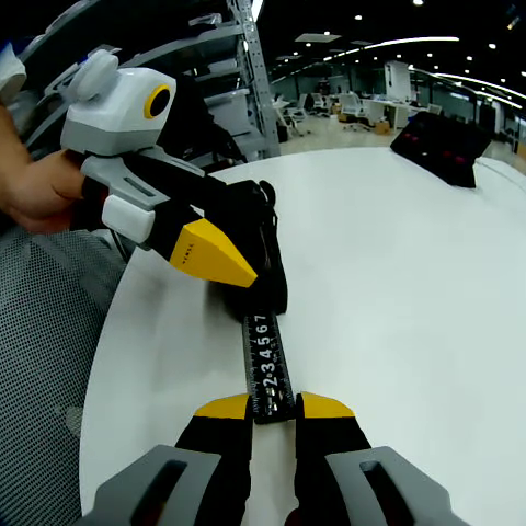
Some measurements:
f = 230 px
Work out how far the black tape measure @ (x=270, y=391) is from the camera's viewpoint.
~11.1 cm

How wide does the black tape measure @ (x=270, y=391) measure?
~2.3 cm

